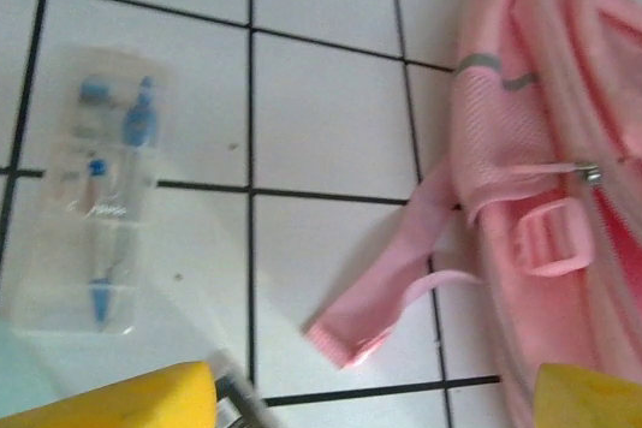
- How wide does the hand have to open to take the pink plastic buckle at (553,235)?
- Roughly 3.5 centimeters.
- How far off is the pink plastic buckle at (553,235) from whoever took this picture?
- Roughly 23.3 centimeters from the viewpoint.
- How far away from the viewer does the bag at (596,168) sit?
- Looks like 24.5 centimeters.
